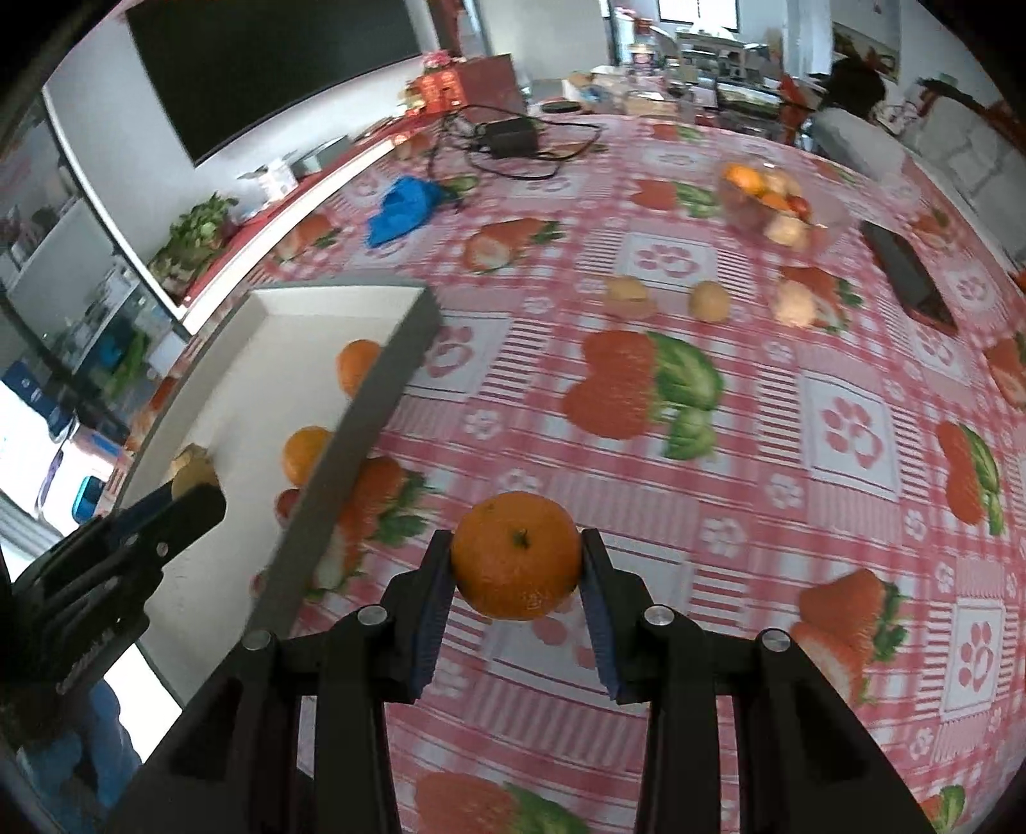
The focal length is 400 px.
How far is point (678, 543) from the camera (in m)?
0.156
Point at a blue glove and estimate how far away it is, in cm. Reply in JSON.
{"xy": [408, 206], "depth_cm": 35.0}
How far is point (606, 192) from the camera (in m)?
0.319
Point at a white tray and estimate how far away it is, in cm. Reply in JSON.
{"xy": [261, 380], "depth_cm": 25.8}
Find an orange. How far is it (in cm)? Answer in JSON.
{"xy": [518, 543], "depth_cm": 9.6}
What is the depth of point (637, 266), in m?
0.253
